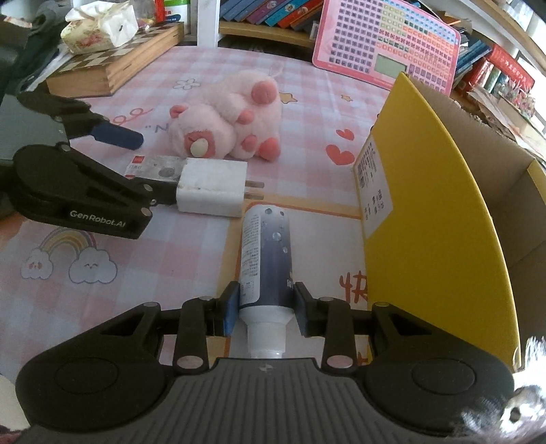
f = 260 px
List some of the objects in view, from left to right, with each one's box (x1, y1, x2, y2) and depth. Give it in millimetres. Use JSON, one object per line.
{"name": "wooden chessboard box", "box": [46, 23, 184, 98], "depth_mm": 254}
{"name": "pink plush toy", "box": [169, 70, 282, 161], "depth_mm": 189}
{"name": "book", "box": [277, 0, 323, 29], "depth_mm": 424}
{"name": "book", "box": [290, 4, 322, 31], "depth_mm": 393}
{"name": "book", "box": [304, 20, 320, 41], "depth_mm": 423}

